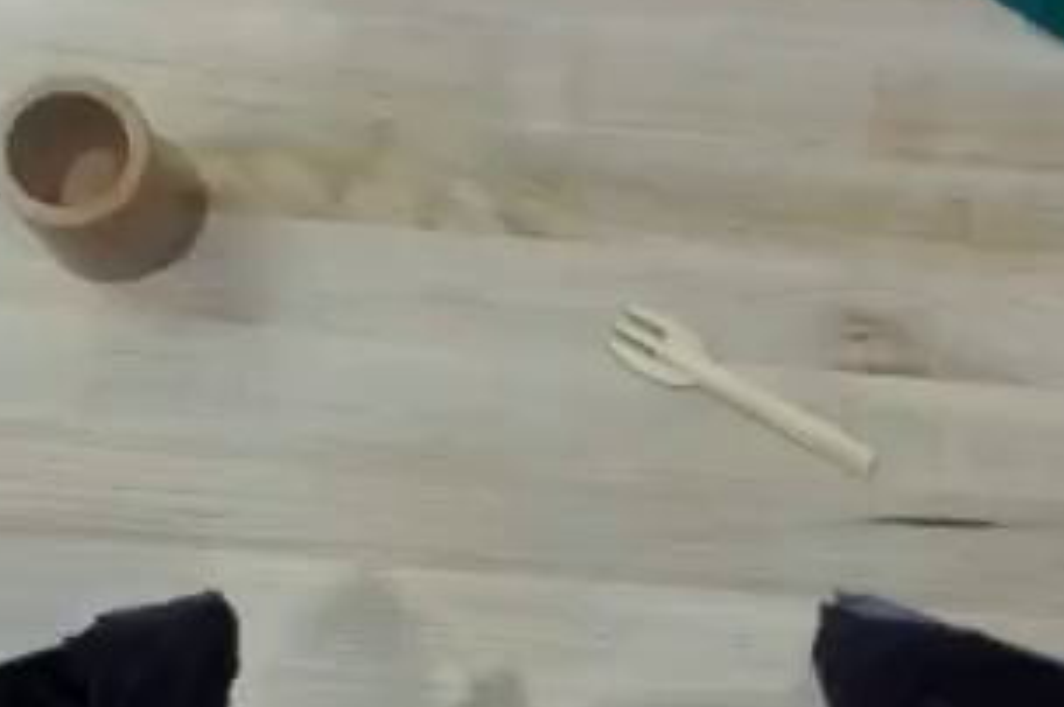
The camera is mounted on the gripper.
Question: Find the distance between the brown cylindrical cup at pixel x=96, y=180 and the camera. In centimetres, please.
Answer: Looks like 48.6 cm.

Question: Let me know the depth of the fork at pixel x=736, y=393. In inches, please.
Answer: Depth: 19.7 in.

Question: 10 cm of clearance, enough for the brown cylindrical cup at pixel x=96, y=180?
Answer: yep

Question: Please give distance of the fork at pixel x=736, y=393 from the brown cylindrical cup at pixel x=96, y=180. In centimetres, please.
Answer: That's roughly 25.8 cm.

